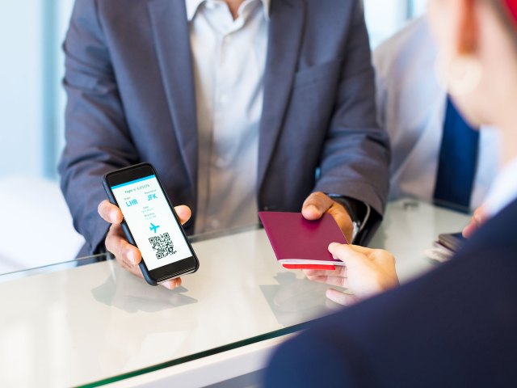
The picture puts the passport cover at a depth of 1.16 meters.
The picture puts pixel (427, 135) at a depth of 1.73 meters.
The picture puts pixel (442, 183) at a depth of 1.71 meters.
